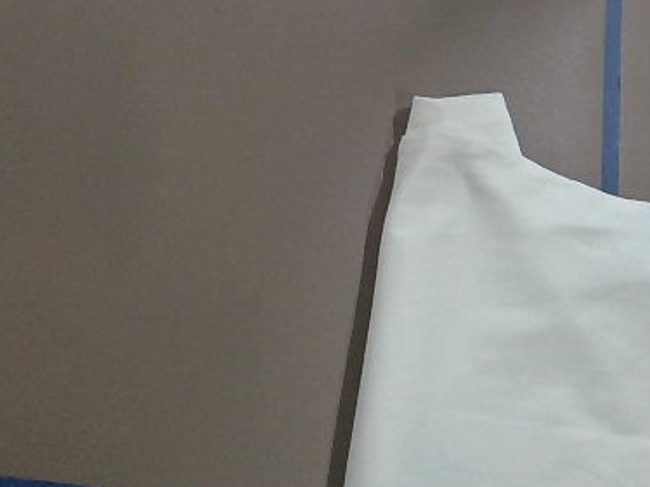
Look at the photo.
Kindly provide the distance between pixel (x=122, y=357) and pixel (x=266, y=484).
(a) 48 millimeters
(b) 79 millimeters
(c) 29 millimeters
(d) 130 millimeters

b

Kindly provide the distance between pixel (x=586, y=18) and pixel (x=158, y=326).
(a) 280 millimeters
(b) 128 millimeters
(c) 614 millimeters
(d) 58 millimeters

a

Kindly provide the distance between pixel (x=519, y=361) and pixel (x=474, y=354).

23 millimeters

Which of the two, pixel (x=586, y=18) or pixel (x=158, y=326), is further from the camera?
(a) pixel (x=586, y=18)
(b) pixel (x=158, y=326)

a

Which has the lower depth value, pixel (x=122, y=357) or pixel (x=337, y=16)?
(a) pixel (x=122, y=357)
(b) pixel (x=337, y=16)

a

Less than 500 millimeters between the lens and pixel (x=519, y=361)?
(a) Yes
(b) No

a

Say the depth of pixel (x=266, y=484).
(a) 340 millimeters
(b) 167 millimeters

a

Let me know the depth of pixel (x=474, y=354).
(a) 373 millimeters
(b) 618 millimeters
(c) 226 millimeters

a

